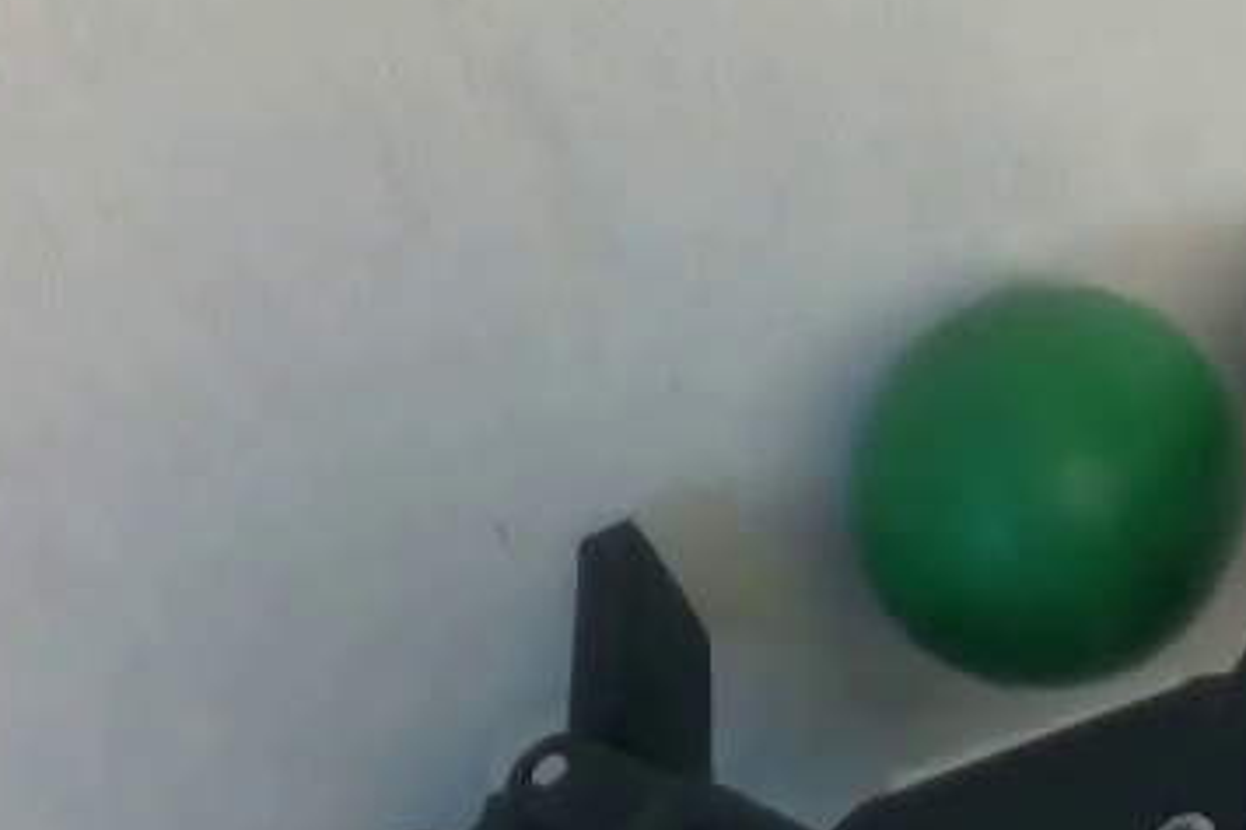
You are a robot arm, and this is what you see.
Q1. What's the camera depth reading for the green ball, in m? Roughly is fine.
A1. Seen from the camera, the green ball lies at a depth of 0.21 m.

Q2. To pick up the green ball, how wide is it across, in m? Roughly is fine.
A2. The real-world width of the green ball is close to 0.04 m.

